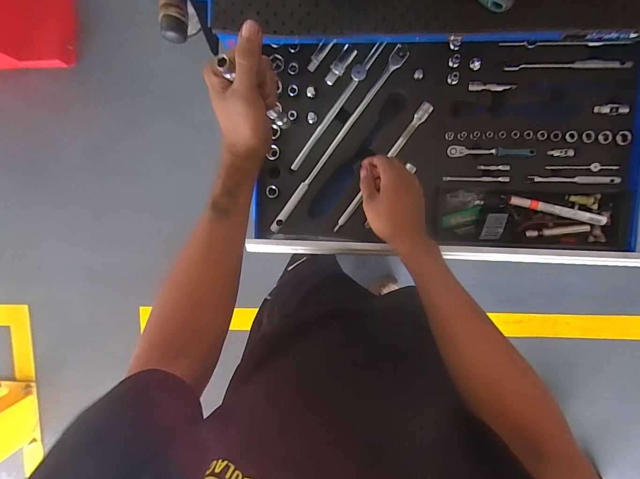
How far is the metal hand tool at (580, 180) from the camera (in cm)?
49.8
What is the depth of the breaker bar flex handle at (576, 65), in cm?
48.9
